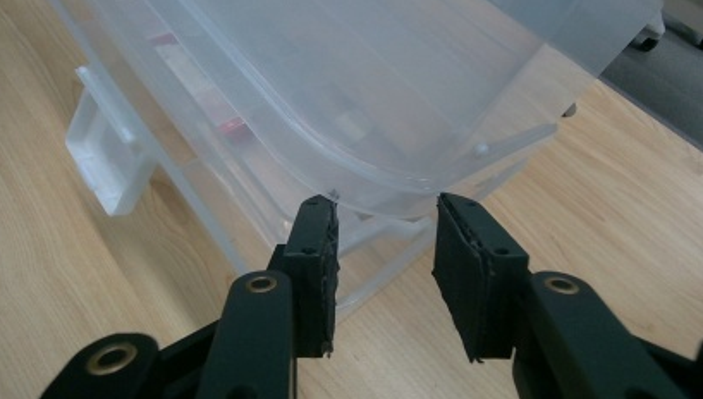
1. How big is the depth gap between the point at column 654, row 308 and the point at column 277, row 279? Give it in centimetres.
22.9
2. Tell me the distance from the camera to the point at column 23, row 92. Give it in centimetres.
30.0
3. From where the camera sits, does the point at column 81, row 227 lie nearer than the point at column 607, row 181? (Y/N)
Y
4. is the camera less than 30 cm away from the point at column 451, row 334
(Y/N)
Y
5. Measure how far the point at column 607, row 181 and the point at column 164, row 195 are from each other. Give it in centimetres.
39.7
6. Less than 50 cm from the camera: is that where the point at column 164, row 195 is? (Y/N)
Y
